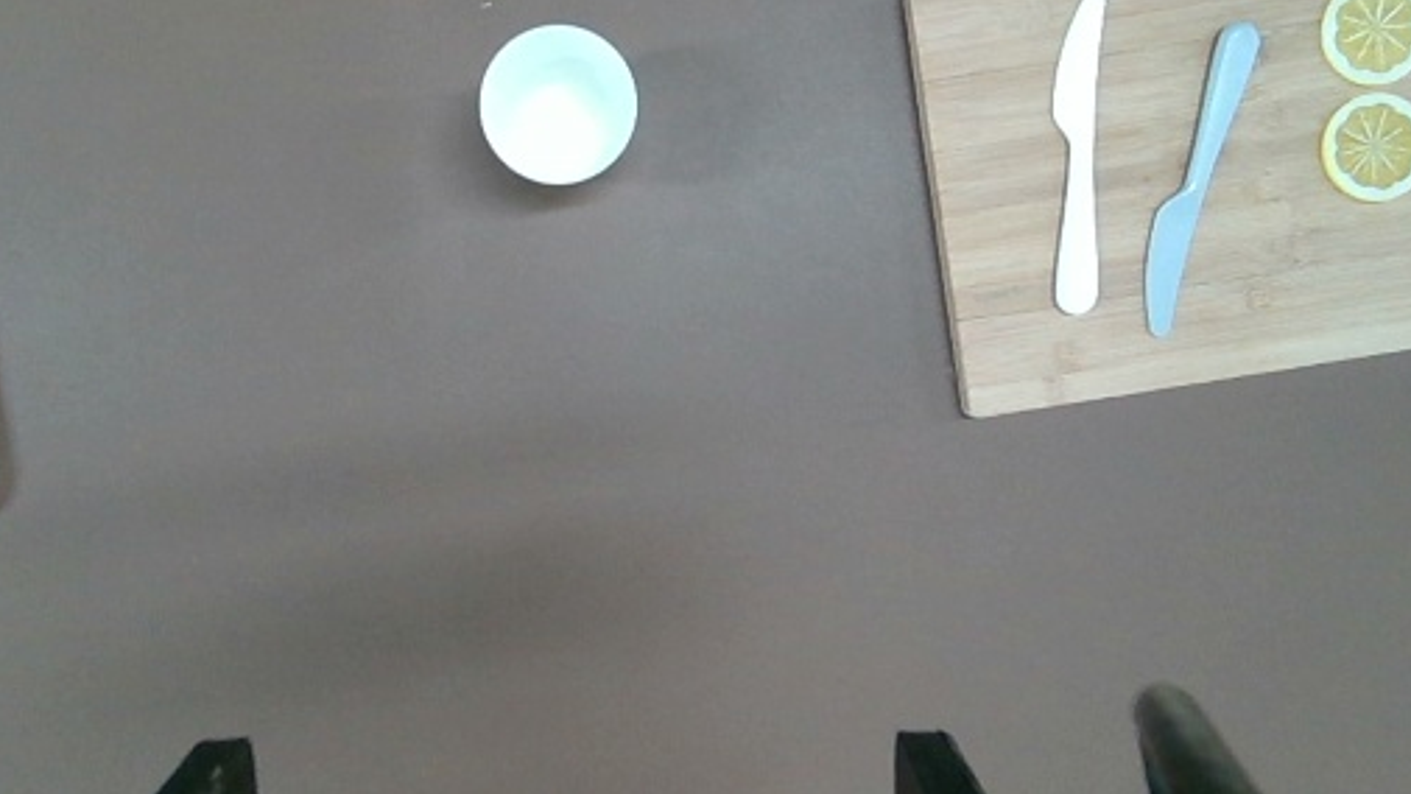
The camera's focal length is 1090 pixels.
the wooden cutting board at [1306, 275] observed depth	59 cm
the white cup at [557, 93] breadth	7 cm
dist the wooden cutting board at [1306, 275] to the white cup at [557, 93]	42 cm
